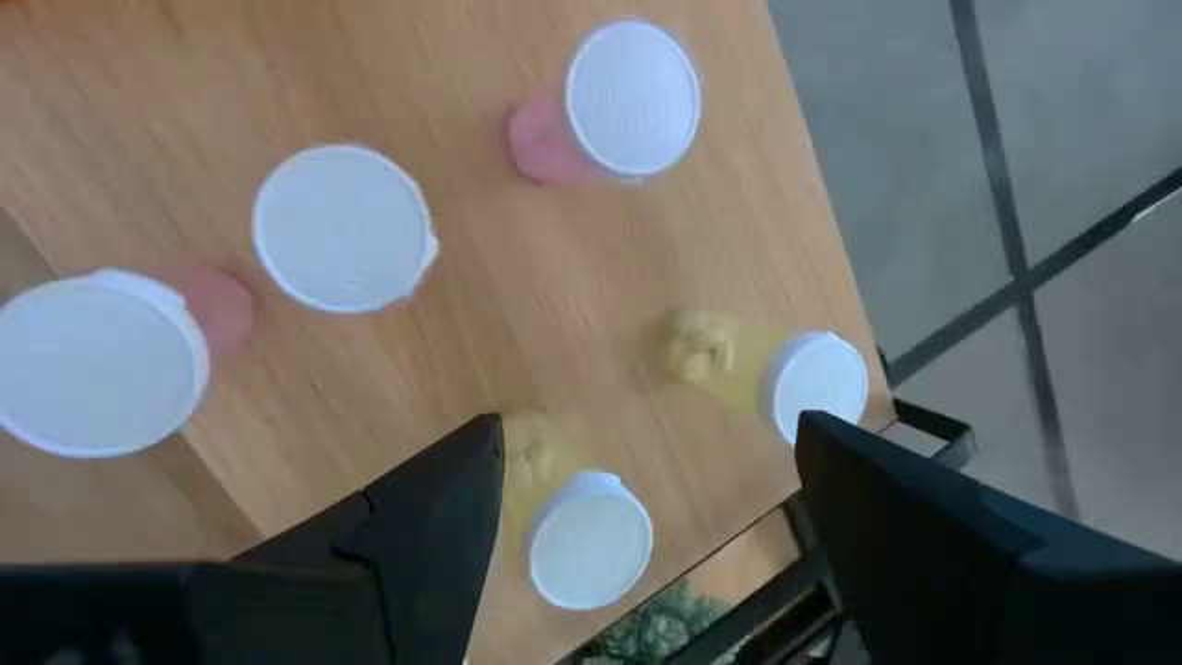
<question>What distance is the white cap at 346,248 from the camera at in cm? No need to be exact.</question>
<answer>9 cm</answer>
